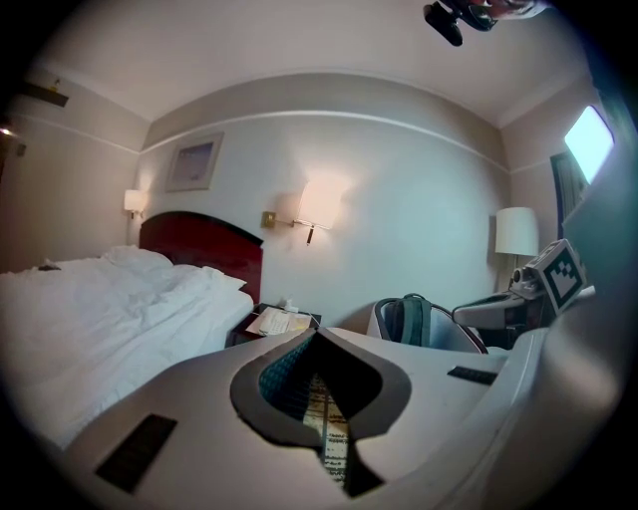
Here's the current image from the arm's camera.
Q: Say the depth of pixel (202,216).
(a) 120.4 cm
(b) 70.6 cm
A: a
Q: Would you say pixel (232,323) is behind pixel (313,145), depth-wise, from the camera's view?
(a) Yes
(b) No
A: b
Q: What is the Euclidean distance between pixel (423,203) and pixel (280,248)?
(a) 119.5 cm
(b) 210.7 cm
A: a
